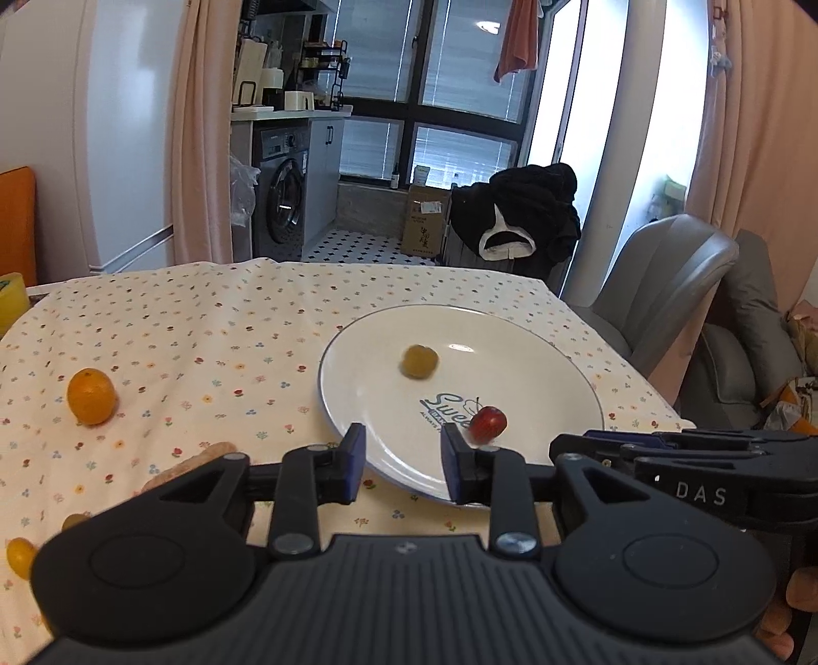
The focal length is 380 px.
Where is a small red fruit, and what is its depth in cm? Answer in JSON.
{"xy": [486, 425], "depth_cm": 24.7}
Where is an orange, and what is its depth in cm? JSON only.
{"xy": [92, 396], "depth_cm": 19.9}
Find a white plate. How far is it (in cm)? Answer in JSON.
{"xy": [492, 358], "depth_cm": 32.6}
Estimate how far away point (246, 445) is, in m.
0.226
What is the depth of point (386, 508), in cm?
20.8
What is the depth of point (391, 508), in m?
0.210
